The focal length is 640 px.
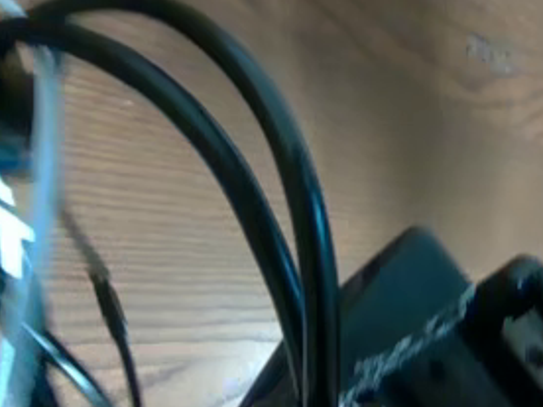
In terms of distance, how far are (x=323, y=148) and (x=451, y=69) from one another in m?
0.142

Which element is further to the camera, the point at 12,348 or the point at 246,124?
the point at 246,124

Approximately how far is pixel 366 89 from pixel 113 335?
202 mm

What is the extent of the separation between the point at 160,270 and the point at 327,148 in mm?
125

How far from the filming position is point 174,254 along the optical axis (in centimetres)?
31.4

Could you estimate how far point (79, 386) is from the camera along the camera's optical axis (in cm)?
29.6

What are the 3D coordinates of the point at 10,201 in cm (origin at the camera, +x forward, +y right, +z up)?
(23.7, -9.3, 0.1)

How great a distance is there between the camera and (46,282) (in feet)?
0.875

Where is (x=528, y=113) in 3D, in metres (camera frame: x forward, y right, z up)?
(0.578, 0.239, 0.084)

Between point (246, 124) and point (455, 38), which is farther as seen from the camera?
point (455, 38)

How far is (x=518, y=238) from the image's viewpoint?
2.173ft

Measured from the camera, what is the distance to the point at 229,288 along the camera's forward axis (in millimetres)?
350

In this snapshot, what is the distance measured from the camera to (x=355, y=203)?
1.356 feet

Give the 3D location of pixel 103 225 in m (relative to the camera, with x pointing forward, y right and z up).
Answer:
(0.279, -0.071, -0.009)

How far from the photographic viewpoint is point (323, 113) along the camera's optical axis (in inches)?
14.26

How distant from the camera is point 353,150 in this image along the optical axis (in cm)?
39.4

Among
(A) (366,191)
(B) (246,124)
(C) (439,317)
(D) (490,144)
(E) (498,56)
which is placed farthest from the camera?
(D) (490,144)

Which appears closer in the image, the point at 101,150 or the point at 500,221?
the point at 101,150

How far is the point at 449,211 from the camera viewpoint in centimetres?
51.8

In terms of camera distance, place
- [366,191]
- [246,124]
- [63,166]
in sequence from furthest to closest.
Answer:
[366,191] → [246,124] → [63,166]

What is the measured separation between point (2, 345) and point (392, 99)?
267mm

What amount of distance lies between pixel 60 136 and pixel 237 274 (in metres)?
0.135

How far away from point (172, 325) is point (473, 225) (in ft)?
1.094
